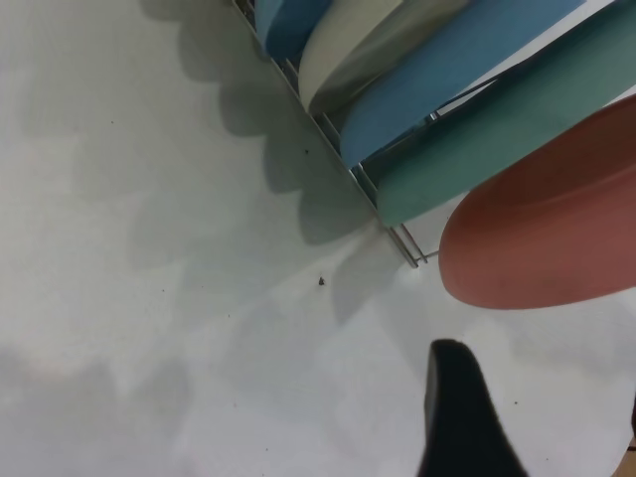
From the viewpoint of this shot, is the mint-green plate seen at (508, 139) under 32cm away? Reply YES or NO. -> YES.
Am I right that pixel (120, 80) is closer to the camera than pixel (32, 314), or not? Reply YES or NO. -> NO.
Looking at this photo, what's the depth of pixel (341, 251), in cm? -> 34.7
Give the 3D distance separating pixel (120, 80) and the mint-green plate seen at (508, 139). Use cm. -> 18.3
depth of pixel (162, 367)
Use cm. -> 28.0
